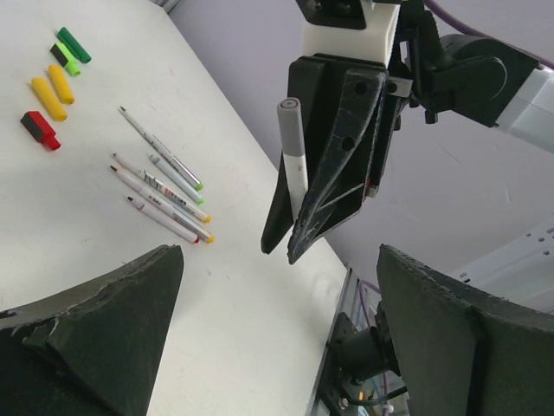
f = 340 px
**Question:** Depth reading at the spot at pixel (67, 307) (centimeters)?
**Answer:** 7.9 centimeters

**Question:** How much distance separates the camera from the spot at pixel (260, 29) (centimeters)?
**Answer:** 72.6 centimeters

**Question:** depth check: the spot at pixel (266, 68) beyond the spot at pixel (509, 98)? Reply YES or NO.
**Answer:** YES

**Question:** From where this photo was taken, how far away is the spot at pixel (230, 315) (centimeters)?
**Answer:** 36.0 centimeters

**Question:** What's the depth of the spot at pixel (148, 48) in this frame (centimeters)?
**Answer:** 55.7 centimeters

**Question:** Between the spot at pixel (266, 68) and the spot at pixel (509, 98), how far is it (centimeters)?
**Answer:** 56.1 centimeters

**Question:** Quick one: depth of the spot at pixel (461, 94) (centimeters)?
**Answer:** 26.6 centimeters

**Question:** What's the length of the vector from the spot at pixel (461, 94) to the spot at pixel (260, 29) (centimeters)?
**Answer:** 57.9 centimeters

